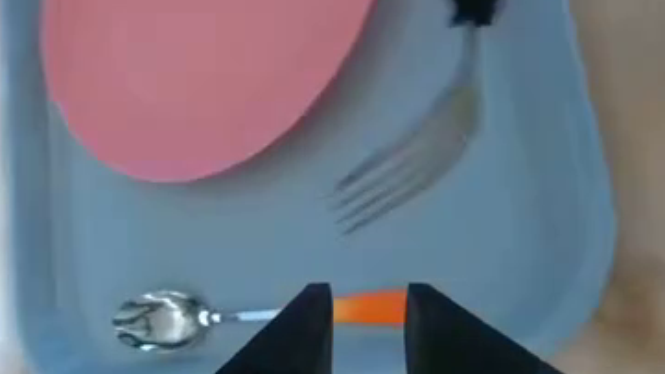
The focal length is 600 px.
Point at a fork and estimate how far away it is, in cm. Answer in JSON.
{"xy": [404, 168], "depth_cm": 28.6}
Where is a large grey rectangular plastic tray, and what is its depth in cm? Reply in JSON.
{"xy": [233, 236], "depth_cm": 33.3}
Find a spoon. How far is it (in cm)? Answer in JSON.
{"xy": [163, 319], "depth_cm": 34.2}
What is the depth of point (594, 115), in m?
0.234
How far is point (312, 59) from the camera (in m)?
0.300
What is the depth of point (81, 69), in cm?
38.8
